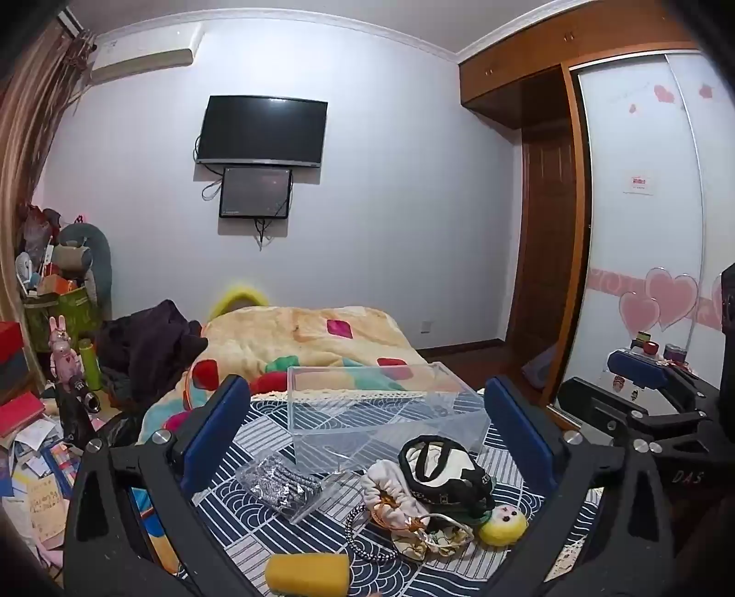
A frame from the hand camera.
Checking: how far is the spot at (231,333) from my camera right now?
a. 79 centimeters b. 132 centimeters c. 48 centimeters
a
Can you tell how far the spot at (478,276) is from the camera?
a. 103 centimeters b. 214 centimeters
b
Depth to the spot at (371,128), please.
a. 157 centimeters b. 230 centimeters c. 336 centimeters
a
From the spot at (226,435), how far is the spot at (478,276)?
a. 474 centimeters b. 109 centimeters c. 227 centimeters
c
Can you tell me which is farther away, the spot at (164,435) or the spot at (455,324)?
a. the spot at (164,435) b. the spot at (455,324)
b
